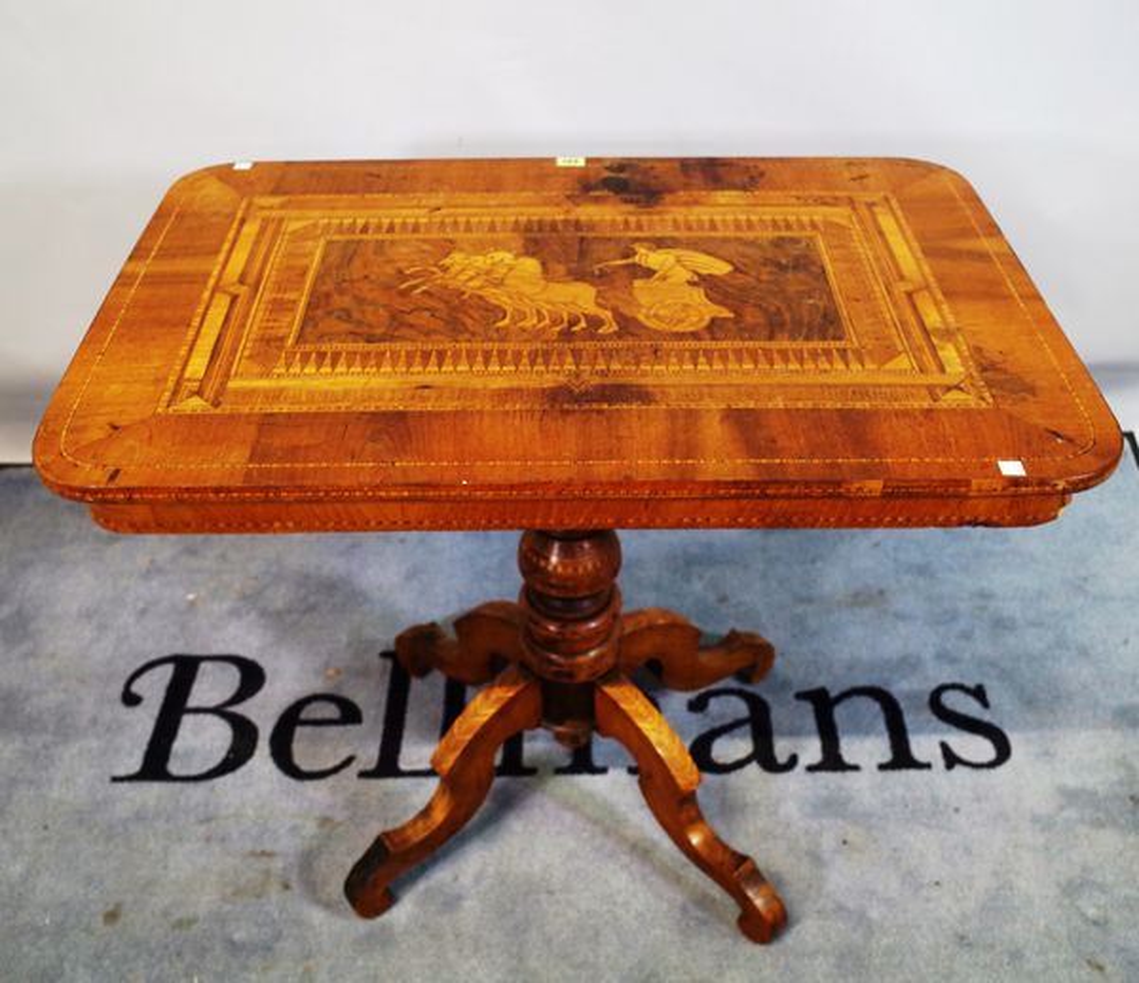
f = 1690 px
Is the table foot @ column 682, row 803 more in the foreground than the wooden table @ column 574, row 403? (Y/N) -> N.
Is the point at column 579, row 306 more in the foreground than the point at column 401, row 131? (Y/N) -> Y.
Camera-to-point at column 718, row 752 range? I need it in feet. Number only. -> 6.4
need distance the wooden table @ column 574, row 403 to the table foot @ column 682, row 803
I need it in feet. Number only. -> 1.6
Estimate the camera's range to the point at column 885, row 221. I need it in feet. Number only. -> 5.6
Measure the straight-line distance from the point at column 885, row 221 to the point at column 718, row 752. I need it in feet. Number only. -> 2.1
